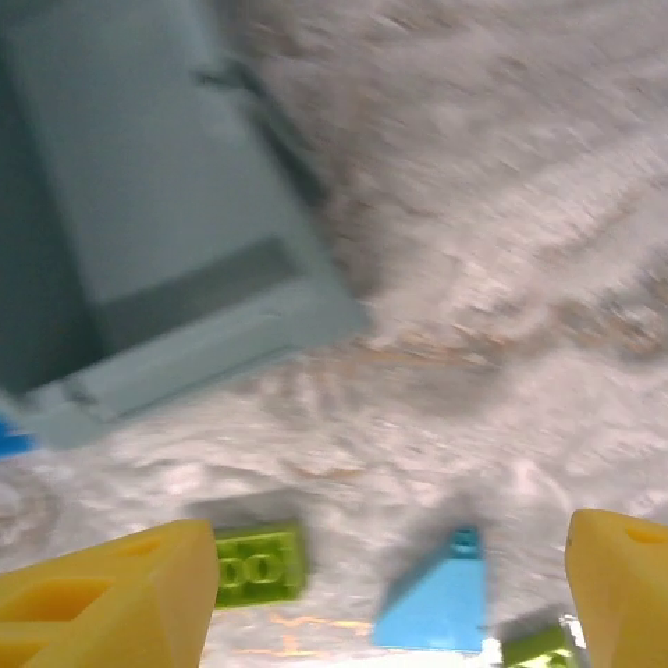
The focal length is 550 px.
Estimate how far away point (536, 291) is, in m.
0.255
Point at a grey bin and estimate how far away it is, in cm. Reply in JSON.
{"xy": [134, 258], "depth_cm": 28.5}
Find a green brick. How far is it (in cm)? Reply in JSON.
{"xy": [263, 569], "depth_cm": 24.9}
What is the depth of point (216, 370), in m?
0.228
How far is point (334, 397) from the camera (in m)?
0.268
